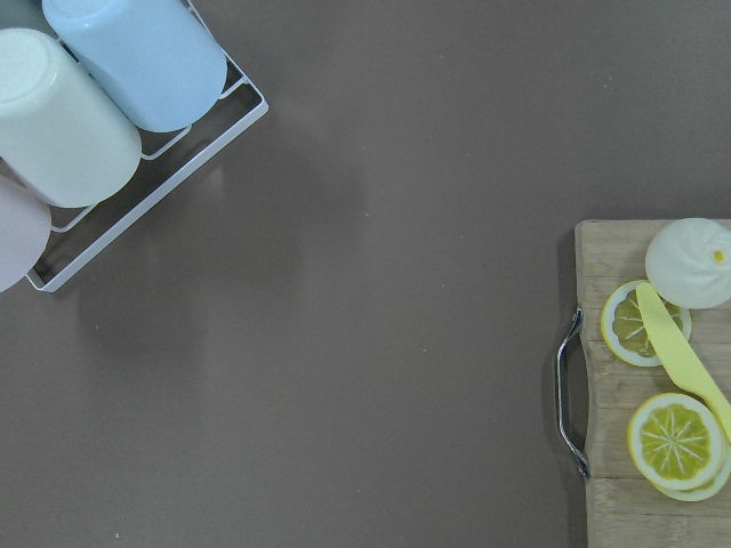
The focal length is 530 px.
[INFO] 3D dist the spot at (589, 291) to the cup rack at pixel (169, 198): 0.319 m
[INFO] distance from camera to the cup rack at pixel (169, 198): 0.415 m
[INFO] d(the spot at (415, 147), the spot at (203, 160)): 0.164 m
